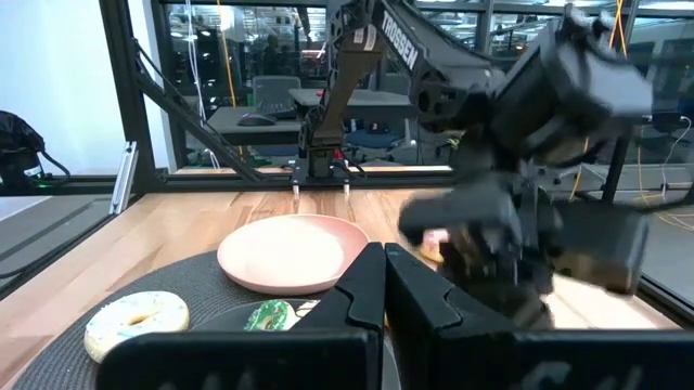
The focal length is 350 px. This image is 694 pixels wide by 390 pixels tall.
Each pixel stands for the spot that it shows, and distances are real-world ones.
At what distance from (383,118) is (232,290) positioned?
0.97 meters

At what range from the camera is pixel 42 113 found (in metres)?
2.31

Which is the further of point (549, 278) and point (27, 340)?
point (27, 340)

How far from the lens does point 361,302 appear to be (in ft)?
0.22

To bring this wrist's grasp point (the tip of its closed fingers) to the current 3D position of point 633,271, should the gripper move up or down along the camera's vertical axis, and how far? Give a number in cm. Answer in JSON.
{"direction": "down", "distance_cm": 2.4}

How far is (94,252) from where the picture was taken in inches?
19.42

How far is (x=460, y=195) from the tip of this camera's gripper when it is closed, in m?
0.08

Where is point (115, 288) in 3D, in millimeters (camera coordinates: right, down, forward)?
(-279, 109, 413)

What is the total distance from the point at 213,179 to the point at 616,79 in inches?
28.33

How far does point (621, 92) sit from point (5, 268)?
672mm

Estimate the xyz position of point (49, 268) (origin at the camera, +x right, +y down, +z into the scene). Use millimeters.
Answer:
(-395, 94, 455)

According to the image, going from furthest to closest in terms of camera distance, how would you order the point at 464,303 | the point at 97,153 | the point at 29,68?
1. the point at 97,153
2. the point at 29,68
3. the point at 464,303

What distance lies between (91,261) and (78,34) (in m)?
2.69

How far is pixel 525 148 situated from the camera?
0.745 ft

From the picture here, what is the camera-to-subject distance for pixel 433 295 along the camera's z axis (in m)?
0.07

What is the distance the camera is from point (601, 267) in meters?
0.21

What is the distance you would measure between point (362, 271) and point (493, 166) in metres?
0.20

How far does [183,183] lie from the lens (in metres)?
0.75

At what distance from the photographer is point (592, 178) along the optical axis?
10.033ft

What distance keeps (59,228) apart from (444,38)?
25.41 inches

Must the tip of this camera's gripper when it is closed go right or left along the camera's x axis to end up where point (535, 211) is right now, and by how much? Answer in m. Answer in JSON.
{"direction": "right", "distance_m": 0.106}

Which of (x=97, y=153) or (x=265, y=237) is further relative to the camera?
(x=97, y=153)

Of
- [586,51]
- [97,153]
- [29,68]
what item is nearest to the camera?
[586,51]

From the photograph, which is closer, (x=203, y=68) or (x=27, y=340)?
(x=27, y=340)

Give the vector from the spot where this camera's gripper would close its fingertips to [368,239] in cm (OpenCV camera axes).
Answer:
(1.3, 4.0, 36.6)

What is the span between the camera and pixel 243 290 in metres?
0.41

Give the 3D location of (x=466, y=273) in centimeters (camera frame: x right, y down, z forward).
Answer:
(6.9, 4.6, 21.0)
